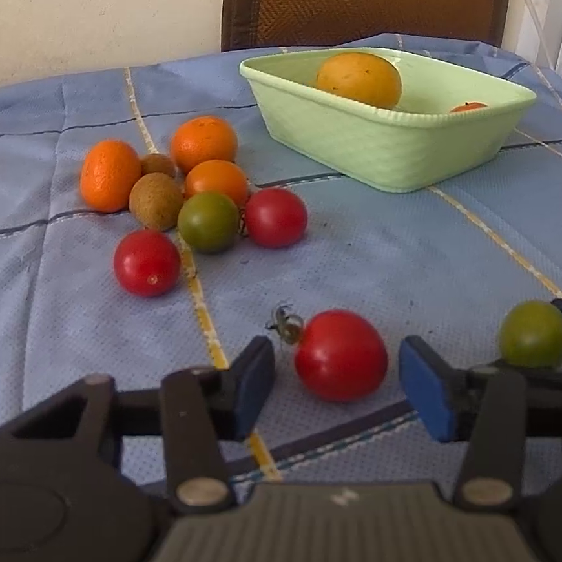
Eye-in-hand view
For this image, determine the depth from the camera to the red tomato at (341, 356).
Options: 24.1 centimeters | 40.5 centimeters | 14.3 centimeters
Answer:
14.3 centimeters
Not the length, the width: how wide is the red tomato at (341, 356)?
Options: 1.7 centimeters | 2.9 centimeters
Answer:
2.9 centimeters
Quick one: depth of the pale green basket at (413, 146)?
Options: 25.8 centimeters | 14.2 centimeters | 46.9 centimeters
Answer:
25.8 centimeters
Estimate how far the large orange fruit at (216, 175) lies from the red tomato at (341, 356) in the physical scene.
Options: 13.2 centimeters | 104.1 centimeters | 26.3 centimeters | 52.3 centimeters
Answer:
13.2 centimeters
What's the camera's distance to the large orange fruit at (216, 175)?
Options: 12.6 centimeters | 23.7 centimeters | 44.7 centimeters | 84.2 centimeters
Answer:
23.7 centimeters
